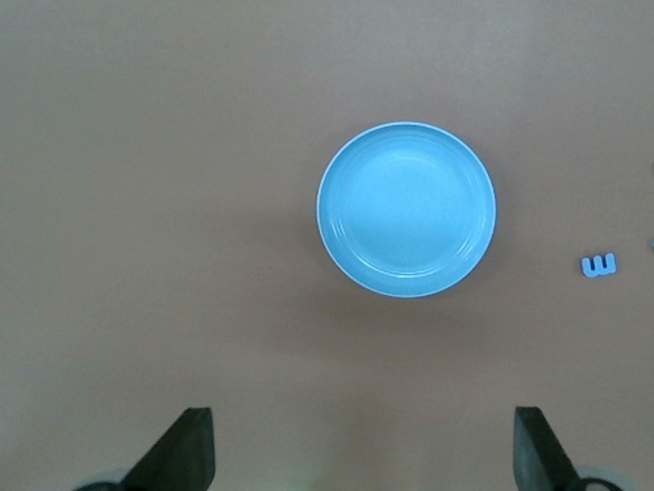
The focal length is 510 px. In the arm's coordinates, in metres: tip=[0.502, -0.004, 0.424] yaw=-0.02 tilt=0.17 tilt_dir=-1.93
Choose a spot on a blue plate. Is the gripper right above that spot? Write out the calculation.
Blue plate: at (407, 199)
Going straight down, the gripper lands at: (409, 187)
Error right in the picture ≈ -0.003 m
Error up in the picture ≈ -0.013 m
Picture right, in the arm's axes = (cos(yaw), sin(yaw)) = (cos(-0.02), sin(-0.02)) = (1.000, -0.020)
Picture up, in the arm's axes = (-sin(yaw), cos(yaw)) = (0.020, 1.000)
Move = error right × picture right + error up × picture up = -0.003 × (1.000, -0.020) + (-0.013) × (0.020, 1.000) = (-0.003, -0.013) m
Target = tip + move = (0.502, -0.004) + (-0.003, -0.013) = (0.499, -0.017) m
Length of the move = √((-0.003)² + (-0.013)²) = 0.013 m
Lined up (within 0.02 m)? 0.013 < 0.02, so yes
